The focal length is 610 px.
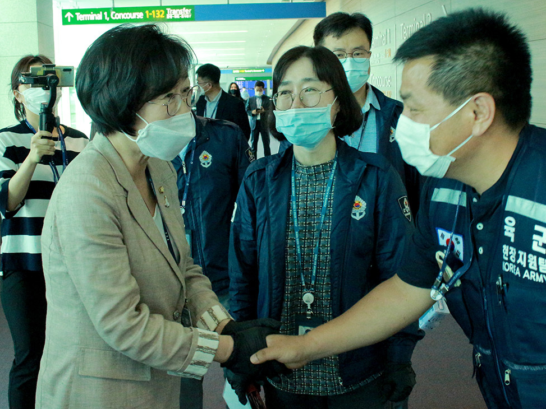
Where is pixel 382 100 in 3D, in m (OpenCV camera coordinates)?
(0.50, -0.48, 2.74)

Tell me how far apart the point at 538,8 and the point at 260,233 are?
3.09 meters

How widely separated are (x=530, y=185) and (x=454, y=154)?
21 centimetres

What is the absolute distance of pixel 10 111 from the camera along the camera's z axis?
38.6ft

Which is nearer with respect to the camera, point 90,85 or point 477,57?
point 477,57

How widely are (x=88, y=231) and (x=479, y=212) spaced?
82cm

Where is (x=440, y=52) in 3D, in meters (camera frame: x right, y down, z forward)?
(0.34, -0.31, 1.22)

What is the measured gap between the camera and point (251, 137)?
19.5 feet

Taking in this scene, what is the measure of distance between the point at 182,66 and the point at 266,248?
60 centimetres

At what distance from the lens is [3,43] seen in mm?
11800

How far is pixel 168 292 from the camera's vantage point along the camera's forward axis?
1.50m

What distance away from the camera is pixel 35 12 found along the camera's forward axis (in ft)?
38.7

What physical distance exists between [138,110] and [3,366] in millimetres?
2874

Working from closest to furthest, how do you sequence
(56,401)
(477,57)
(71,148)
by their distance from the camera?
1. (477,57)
2. (56,401)
3. (71,148)

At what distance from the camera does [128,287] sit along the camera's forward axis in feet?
4.40

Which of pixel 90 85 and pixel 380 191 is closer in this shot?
pixel 90 85

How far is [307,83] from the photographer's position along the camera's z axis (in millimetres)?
1917

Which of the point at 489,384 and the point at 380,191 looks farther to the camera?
the point at 380,191

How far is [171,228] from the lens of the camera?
5.32ft

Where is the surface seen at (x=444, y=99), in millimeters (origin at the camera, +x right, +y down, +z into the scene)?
(356, -219, 1238)

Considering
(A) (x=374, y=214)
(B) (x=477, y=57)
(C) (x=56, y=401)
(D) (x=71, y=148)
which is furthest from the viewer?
(D) (x=71, y=148)

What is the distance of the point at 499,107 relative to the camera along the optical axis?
47.5 inches

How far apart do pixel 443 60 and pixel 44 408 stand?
3.94 ft
